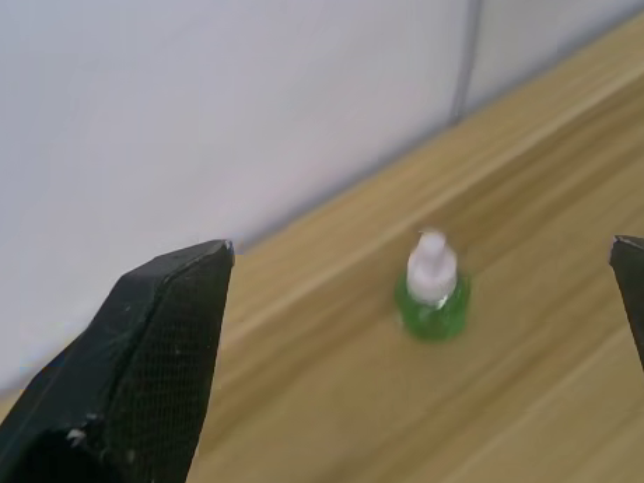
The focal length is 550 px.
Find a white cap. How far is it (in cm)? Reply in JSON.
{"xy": [431, 276], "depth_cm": 28.6}
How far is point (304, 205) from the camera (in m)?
0.364
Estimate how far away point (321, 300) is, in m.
0.354
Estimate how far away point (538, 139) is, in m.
0.418
